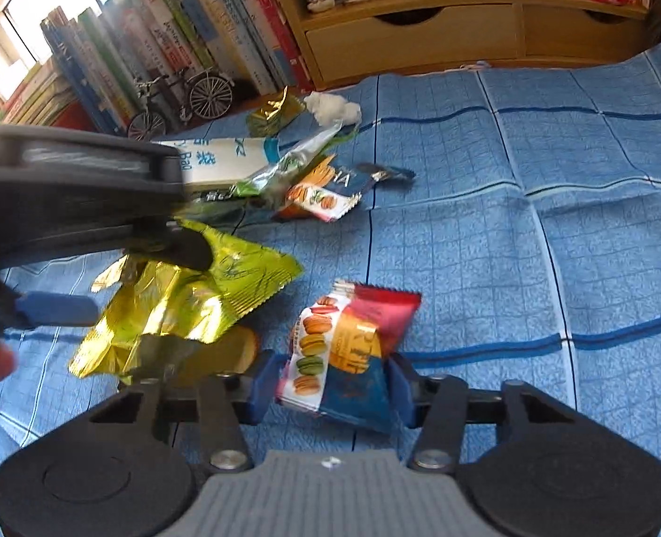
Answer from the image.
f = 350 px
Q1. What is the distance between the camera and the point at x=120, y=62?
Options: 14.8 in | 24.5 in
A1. 14.8 in

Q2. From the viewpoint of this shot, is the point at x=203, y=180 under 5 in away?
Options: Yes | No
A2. No

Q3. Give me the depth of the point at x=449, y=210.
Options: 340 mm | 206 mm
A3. 206 mm

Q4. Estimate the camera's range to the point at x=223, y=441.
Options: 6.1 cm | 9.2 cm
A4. 6.1 cm

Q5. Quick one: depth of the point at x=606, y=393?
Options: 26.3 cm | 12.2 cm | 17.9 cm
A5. 12.2 cm

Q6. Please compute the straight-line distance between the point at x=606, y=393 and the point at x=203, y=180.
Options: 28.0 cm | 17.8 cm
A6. 28.0 cm

